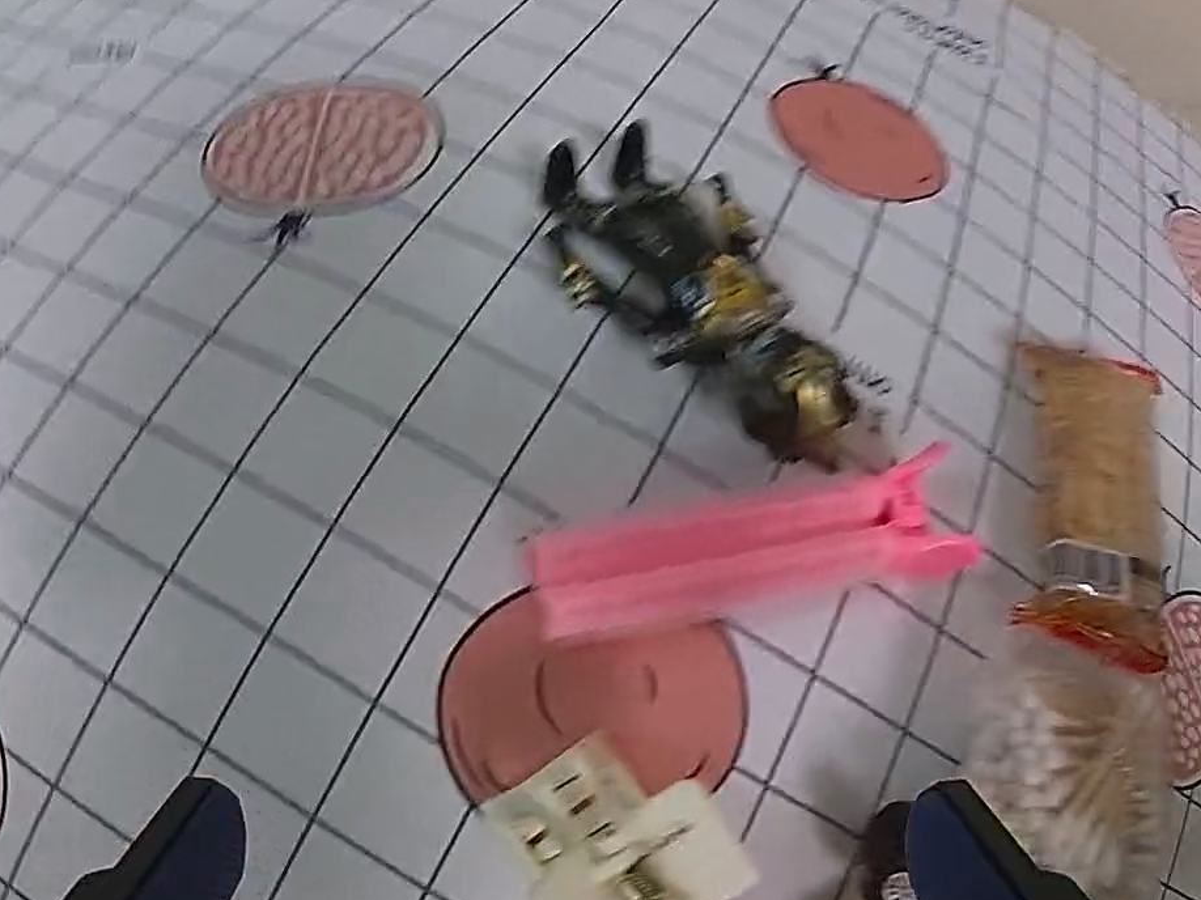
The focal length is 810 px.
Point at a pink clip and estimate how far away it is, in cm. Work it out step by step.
Pixel: (708, 560)
Opposite edges: (741, 495), (765, 599)
Size in pixels = sqrt((765 - 741)^2 + (599 - 495)^2) = 107 px
True size: about 2.3 cm
Distance from the camera = focal length * true size / size in pixels = 810 * 2.3 / 107 = 17.4 cm
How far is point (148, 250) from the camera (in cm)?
19.3
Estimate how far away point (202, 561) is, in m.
0.173
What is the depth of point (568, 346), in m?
0.200
